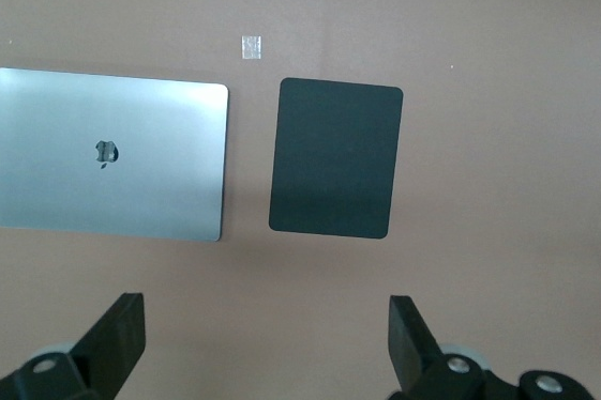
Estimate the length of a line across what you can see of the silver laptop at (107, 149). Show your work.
Real size ≈ 20.7 cm
Edges: (101, 232), (113, 77)
Size in pixels = √((113 - 101)² + (232 - 77)²) = 155 px
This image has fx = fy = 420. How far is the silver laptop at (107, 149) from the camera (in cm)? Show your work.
Distance from the camera = focal length × real size / size in pixels = 420 × 20.7 / 155 = 56.1 cm
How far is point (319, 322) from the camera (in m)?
0.581
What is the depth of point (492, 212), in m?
0.569
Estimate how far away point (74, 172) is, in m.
0.547
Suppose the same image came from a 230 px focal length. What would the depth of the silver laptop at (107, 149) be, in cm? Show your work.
Distance from the camera = focal length × real size / size in pixels = 230 × 20.7 / 155 = 30.7 cm
